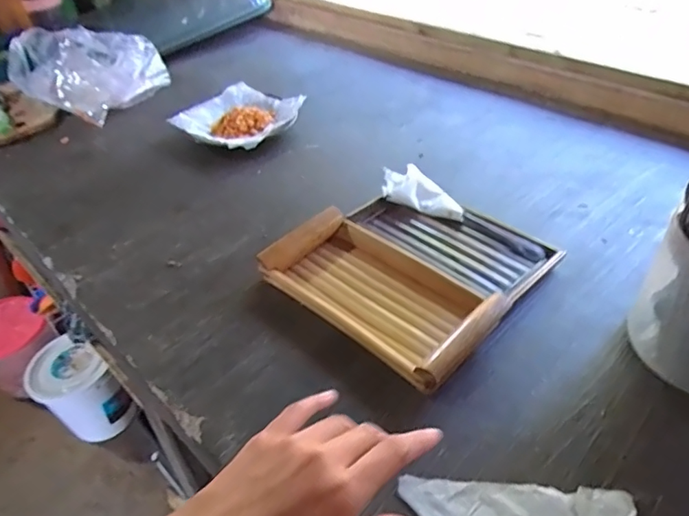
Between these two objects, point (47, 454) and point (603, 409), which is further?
point (47, 454)

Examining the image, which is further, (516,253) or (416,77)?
(416,77)

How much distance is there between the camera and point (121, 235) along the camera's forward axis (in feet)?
2.230

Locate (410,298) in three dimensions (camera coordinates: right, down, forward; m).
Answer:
(0.074, 0.046, 0.586)

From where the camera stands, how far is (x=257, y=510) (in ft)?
0.769

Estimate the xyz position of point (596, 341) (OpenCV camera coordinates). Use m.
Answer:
(0.249, 0.083, 0.516)

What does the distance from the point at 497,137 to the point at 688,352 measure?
0.474m

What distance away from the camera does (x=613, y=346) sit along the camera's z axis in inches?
20.14

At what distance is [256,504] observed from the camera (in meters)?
0.237

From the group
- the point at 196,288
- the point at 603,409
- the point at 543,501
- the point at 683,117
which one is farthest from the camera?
the point at 683,117

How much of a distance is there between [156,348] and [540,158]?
597mm

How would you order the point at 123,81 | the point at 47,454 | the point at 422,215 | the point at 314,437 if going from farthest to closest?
1. the point at 47,454
2. the point at 123,81
3. the point at 422,215
4. the point at 314,437

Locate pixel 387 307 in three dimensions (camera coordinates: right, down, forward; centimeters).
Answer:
(4.8, 5.5, 57.8)

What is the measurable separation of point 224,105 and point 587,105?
24.44 inches

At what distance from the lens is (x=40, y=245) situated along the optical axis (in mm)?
668

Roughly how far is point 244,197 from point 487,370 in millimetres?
395

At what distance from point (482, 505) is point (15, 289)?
2135mm

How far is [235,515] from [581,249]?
524mm

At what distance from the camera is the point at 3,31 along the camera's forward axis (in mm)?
1116

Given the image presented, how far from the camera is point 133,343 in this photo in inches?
21.32

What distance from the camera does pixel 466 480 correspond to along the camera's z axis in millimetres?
414

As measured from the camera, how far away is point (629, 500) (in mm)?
395

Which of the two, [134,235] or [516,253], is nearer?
[516,253]
